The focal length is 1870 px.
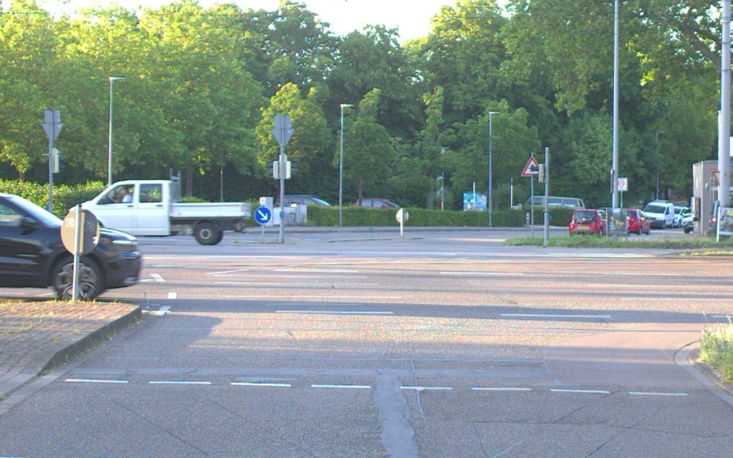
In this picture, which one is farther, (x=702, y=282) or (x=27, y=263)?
(x=702, y=282)

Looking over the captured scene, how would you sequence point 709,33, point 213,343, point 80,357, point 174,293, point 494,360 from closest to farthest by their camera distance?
point 80,357 < point 494,360 < point 213,343 < point 174,293 < point 709,33

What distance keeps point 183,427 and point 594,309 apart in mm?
13981

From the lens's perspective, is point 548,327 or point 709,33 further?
point 709,33

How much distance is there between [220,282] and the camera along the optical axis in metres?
30.8

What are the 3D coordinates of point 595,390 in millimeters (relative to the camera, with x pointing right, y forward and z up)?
(2003, 16270, -1403)

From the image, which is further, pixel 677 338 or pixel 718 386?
pixel 677 338

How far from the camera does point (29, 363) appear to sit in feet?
54.6

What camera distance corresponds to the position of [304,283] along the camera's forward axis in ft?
101

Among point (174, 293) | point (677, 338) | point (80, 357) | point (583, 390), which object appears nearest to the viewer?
point (583, 390)

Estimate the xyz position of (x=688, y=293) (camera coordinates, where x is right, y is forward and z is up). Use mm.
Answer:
(5093, 29478, -1018)

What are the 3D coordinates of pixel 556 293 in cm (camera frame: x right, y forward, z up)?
(299, 2935, -100)

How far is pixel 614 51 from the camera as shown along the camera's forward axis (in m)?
70.3

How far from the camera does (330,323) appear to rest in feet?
76.7

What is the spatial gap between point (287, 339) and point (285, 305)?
5469 millimetres

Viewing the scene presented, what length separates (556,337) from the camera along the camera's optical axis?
72.6 feet

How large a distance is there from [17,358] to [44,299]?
8.90 metres

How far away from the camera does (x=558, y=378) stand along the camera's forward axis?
1709cm

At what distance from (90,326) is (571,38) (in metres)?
49.9

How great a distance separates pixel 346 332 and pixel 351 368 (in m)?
4.47

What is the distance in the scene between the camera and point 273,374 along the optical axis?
16.8 m

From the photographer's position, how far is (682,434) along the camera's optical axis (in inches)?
536

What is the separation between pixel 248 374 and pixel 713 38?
55.5 meters
